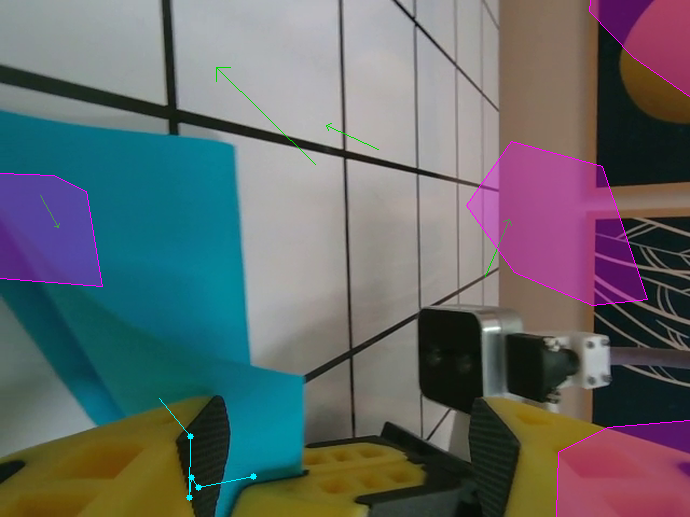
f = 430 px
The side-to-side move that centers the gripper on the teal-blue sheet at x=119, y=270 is 60 mm to the left.
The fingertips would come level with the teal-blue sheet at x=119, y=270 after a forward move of 29 mm.
